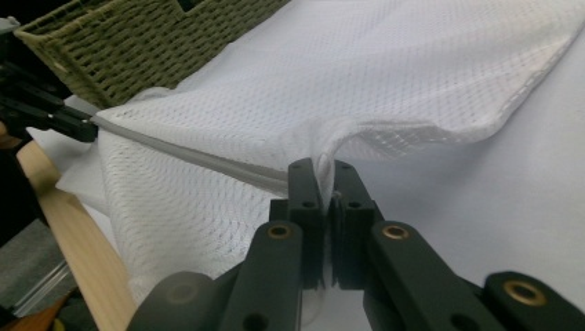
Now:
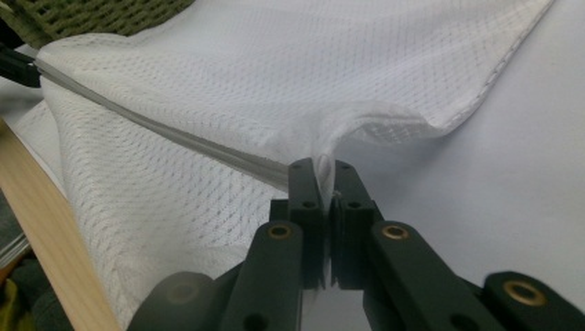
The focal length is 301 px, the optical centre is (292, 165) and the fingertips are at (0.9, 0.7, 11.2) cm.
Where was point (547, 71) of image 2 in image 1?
[570, 117]
